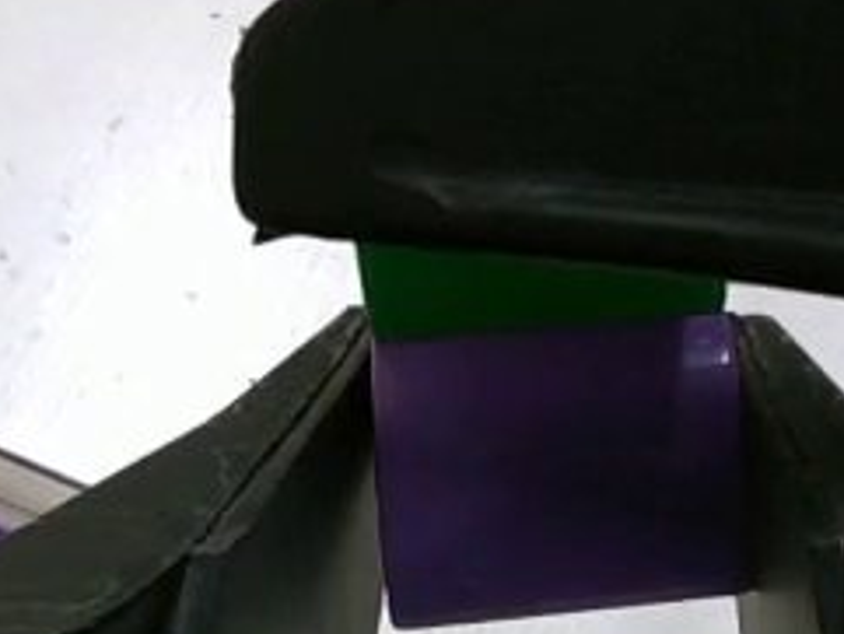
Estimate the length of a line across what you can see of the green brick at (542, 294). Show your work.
Physical span ≈ 3.1 cm
Endpoints: (365, 294), (723, 294)
Apparent span = 723 - 365 = 358 px
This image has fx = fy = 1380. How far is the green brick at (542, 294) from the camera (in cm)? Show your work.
Depth = focal length · physical span / apparent span = 1380 · 3.1 / 358 = 11.9 cm
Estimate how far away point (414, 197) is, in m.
0.08
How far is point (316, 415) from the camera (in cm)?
11.0
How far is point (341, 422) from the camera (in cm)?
11.4
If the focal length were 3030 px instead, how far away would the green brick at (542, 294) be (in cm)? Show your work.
Depth = focal length · physical span / apparent span = 3030 · 3.1 / 358 = 26.2 cm
